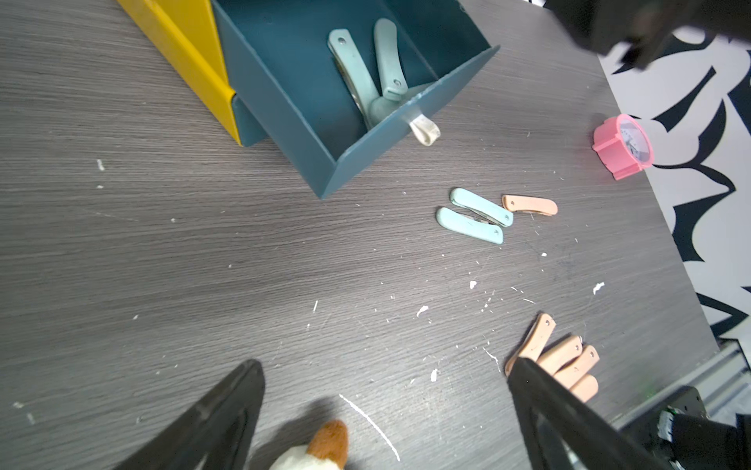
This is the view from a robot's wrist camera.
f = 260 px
The remaining forward travel before the fingers are even with the plush toy at (324, 454) is 3.7 cm.
The tool-frame vertical offset from the gripper line to the plush toy at (324, 454) comes out to 13.5 cm down.
Relative to my fingers, the plush toy at (324, 454) is on my left.
